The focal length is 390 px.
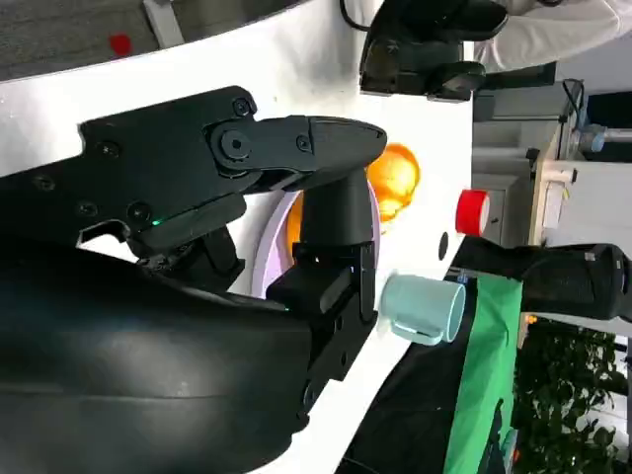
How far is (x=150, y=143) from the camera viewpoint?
0.229 feet

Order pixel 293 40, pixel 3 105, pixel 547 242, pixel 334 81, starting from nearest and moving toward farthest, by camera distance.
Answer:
pixel 3 105 < pixel 293 40 < pixel 334 81 < pixel 547 242

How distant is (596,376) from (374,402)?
419.3 cm

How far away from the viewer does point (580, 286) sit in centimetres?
128.6

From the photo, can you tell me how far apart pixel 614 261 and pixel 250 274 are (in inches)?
56.65

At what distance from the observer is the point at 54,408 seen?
5.0cm

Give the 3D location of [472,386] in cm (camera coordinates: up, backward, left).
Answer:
(-36.4, -95.4, -38.7)

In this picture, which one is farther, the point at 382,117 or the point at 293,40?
the point at 382,117

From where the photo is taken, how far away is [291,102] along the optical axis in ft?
0.987

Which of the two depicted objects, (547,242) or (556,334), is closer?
(547,242)

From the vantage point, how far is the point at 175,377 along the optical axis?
58mm

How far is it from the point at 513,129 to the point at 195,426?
2513 millimetres

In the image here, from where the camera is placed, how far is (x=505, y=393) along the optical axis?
117.1 centimetres

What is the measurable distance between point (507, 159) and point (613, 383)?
10.886 feet

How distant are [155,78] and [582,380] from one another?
4.972 m

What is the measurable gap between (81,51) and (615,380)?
5034 millimetres

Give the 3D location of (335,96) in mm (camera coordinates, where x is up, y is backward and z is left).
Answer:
(131, -352, -17)

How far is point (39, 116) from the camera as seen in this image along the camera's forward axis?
162 millimetres

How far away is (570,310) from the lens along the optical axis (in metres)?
1.325

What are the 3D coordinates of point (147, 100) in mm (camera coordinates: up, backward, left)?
(73, -200, 88)

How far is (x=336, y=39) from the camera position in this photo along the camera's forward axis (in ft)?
1.103

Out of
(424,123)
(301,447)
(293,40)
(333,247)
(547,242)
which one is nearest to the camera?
(333,247)
